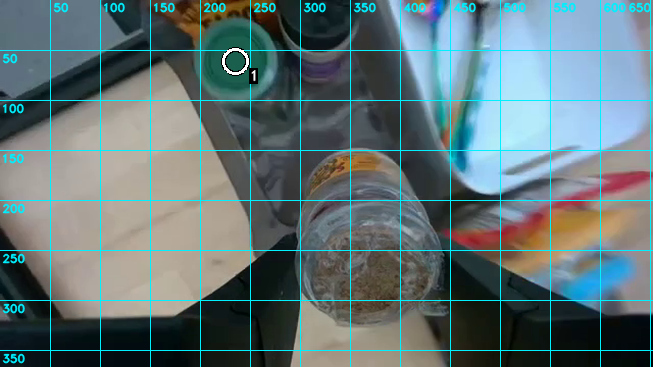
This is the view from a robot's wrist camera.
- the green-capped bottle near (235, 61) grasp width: 0.046 m
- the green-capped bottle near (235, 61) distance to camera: 0.177 m
